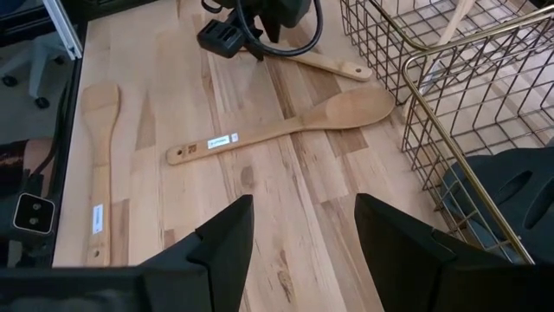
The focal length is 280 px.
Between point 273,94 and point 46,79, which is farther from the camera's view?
point 46,79

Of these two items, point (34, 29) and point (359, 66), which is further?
point (34, 29)

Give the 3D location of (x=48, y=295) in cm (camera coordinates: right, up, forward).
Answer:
(-3.0, -1.8, 3.5)

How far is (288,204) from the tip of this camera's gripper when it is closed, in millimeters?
216

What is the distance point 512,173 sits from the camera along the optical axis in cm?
26.8

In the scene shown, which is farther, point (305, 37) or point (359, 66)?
point (305, 37)

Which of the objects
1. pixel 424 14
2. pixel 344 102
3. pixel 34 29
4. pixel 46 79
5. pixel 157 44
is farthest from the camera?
pixel 46 79

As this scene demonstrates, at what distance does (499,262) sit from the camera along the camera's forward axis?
58mm

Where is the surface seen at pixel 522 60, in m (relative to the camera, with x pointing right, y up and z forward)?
(0.323, 0.129, 0.373)

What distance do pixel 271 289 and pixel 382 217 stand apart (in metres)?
0.23

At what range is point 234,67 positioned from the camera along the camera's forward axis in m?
0.44

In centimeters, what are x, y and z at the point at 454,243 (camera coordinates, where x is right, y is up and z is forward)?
(4.1, -2.1, 6.6)

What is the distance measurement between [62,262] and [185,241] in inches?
14.24

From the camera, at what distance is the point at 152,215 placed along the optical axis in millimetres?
339

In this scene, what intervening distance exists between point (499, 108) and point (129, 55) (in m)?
0.57

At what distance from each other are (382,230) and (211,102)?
370 millimetres

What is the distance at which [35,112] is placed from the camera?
66.71 inches

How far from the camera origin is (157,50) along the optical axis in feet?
1.60

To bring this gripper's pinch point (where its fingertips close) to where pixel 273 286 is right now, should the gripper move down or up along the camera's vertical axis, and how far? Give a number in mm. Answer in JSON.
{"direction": "down", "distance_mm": 113}

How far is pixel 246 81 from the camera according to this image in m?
0.42

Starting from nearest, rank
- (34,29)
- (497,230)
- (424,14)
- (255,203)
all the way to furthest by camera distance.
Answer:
(497,230) → (255,203) → (424,14) → (34,29)

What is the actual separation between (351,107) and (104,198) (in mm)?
343

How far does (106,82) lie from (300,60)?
0.32 m

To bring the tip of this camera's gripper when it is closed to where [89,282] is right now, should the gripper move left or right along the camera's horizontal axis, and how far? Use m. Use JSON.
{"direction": "left", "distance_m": 0.035}

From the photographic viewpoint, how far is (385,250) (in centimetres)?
8.1

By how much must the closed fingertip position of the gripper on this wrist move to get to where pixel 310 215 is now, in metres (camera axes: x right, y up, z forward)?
(0.021, -0.047, 0.203)

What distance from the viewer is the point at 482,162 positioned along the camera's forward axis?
289mm
